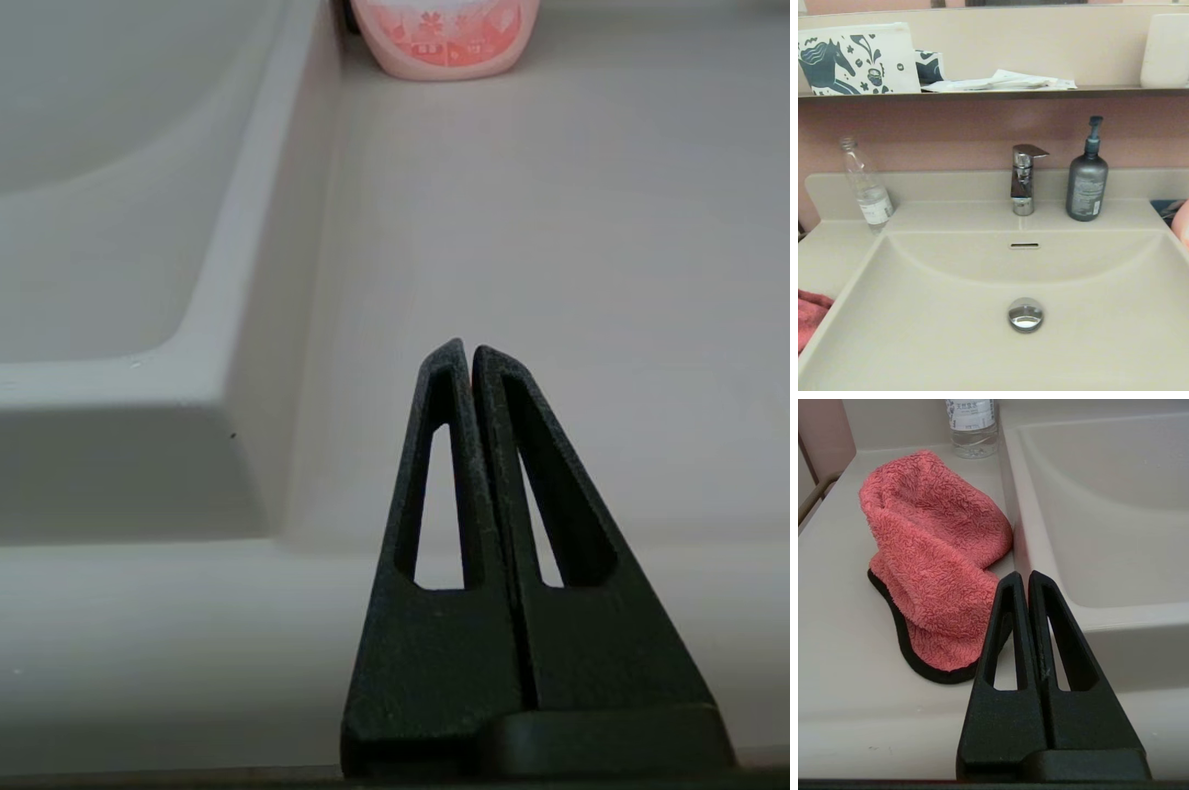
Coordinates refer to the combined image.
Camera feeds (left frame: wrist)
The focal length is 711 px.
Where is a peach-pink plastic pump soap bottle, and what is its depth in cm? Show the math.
Position in the image: (443, 34)
Edges: (365, 40), (528, 40)
Span in the image = 528 − 365 = 163 px
True span ≈ 9.0 cm
Depth = focal length × true span ÷ span in the image = 711 × 9.0 ÷ 163 = 39.3 cm
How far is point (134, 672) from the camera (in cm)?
17.4
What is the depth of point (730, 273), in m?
0.28
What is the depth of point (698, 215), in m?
0.30
